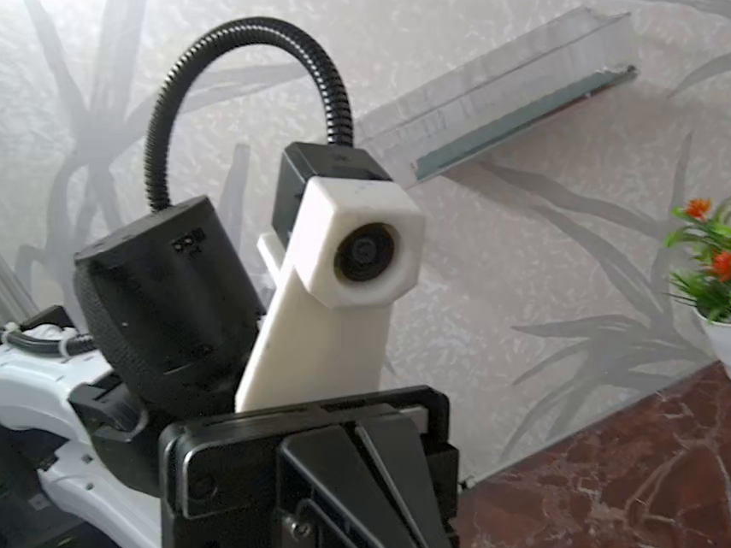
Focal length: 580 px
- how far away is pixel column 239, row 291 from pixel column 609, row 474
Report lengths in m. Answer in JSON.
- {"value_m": 0.461}
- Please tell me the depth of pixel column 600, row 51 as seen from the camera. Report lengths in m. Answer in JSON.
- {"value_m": 0.541}
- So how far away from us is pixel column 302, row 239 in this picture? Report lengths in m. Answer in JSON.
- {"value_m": 0.171}
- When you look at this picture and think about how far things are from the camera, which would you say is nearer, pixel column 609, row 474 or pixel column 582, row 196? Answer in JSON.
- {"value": "pixel column 609, row 474"}
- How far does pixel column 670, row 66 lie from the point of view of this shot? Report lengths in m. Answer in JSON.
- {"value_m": 0.626}
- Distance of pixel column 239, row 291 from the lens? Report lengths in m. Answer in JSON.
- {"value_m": 0.261}
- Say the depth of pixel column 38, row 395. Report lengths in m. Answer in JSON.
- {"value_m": 0.384}
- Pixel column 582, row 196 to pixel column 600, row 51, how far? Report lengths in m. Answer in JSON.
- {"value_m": 0.175}
